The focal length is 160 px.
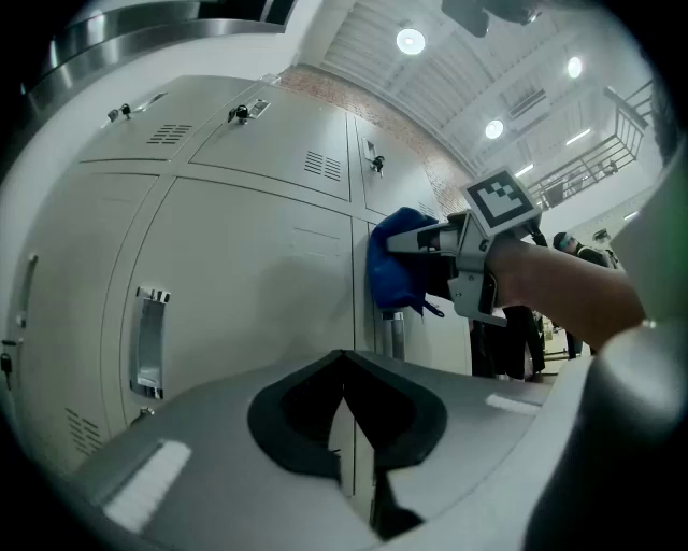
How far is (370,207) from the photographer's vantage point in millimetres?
281

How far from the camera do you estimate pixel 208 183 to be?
0.522 ft

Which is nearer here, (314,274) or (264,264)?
(264,264)

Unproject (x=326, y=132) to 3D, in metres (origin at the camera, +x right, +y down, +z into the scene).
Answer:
(-0.043, -0.328, 0.307)

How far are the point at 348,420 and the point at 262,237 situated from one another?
9.48 inches

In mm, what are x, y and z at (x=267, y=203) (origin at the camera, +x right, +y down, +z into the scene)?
(-101, -92, 191)

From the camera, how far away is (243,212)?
0.174 meters

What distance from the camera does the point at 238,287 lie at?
0.490 ft

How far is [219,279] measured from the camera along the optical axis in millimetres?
143

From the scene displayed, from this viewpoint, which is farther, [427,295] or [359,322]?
[427,295]

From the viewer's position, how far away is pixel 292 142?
0.249 m

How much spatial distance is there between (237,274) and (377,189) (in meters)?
0.299

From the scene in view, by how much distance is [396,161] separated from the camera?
411mm

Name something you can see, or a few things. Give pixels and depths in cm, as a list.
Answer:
- blue cloth (396, 264): 21.8 cm

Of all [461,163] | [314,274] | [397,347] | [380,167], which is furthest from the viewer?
[461,163]

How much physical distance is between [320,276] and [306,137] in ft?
0.974

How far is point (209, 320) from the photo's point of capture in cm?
12.7

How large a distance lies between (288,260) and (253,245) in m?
0.044
